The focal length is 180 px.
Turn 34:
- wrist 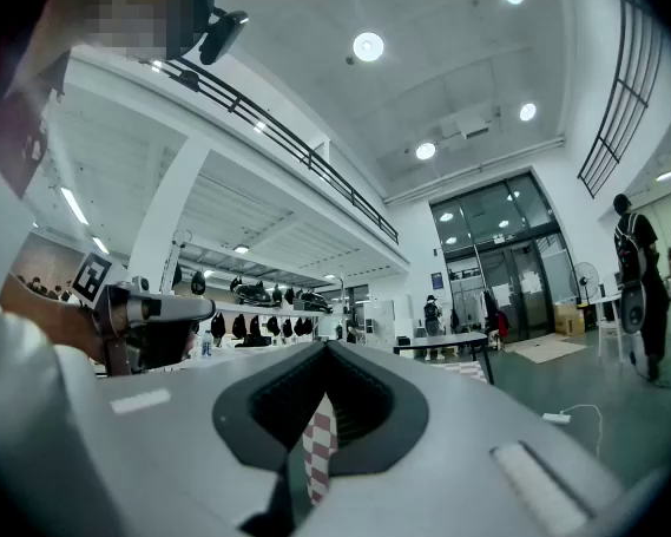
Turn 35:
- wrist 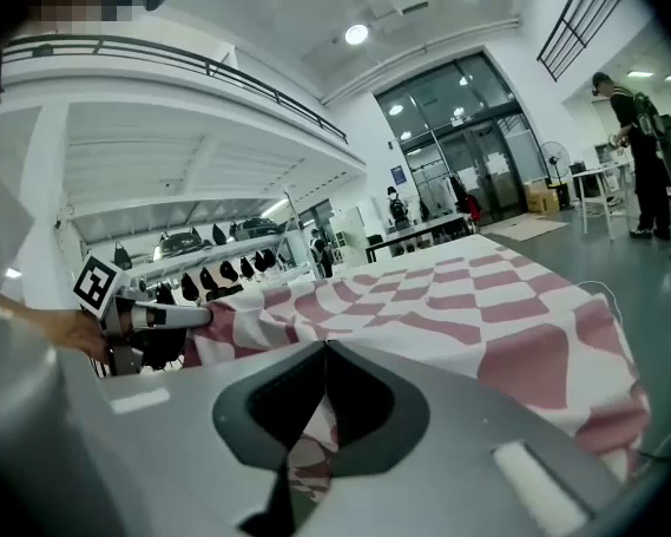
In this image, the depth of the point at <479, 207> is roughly 3.25 metres.
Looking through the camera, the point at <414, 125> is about 3.54 metres away.
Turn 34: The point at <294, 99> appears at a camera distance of 2.45 metres.
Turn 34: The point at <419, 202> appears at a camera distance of 5.18 metres.
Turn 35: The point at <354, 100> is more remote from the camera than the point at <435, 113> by 0.51 metres.
